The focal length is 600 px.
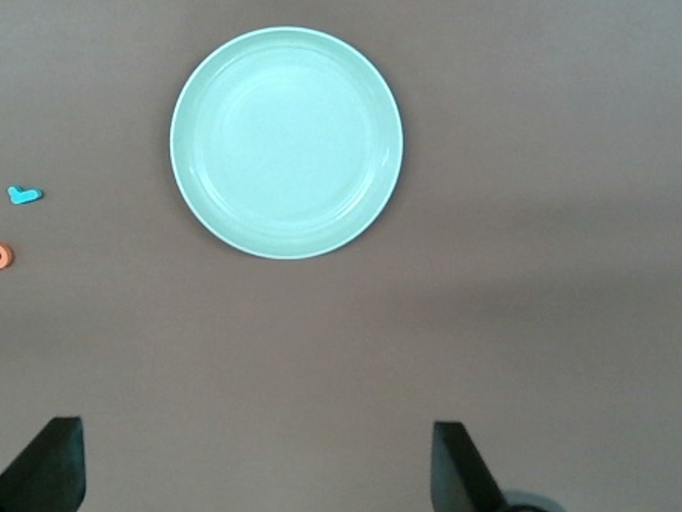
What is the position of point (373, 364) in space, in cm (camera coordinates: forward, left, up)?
(58.4, -3.0, -10.4)

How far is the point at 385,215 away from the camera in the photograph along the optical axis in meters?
0.546

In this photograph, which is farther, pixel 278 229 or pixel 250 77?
pixel 278 229

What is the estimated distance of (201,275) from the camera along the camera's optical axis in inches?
21.66

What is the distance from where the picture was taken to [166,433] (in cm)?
59.0

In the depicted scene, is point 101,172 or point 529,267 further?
point 529,267

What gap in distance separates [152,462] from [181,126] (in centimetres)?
33.9

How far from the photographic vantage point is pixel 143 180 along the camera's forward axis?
523mm

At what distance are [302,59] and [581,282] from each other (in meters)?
0.332

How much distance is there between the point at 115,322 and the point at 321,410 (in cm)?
21.6

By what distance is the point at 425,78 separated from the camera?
51.7 centimetres

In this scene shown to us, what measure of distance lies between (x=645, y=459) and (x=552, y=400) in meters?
0.120

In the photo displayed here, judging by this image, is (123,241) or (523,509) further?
(123,241)

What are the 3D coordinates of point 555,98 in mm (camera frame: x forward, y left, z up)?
(528, -189, 140)

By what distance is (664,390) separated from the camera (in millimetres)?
610

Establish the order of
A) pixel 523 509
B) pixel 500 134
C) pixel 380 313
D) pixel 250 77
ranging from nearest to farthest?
pixel 523 509
pixel 250 77
pixel 500 134
pixel 380 313

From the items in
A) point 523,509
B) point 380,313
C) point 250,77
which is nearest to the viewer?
point 523,509

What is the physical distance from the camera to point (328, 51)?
0.492 metres

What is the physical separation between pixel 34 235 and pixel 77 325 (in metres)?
0.095

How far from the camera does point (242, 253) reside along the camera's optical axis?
54.7 cm

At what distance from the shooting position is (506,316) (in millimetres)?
579

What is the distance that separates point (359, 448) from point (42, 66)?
1.531 feet

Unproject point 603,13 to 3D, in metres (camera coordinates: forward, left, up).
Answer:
(0.512, -0.226, 0.210)
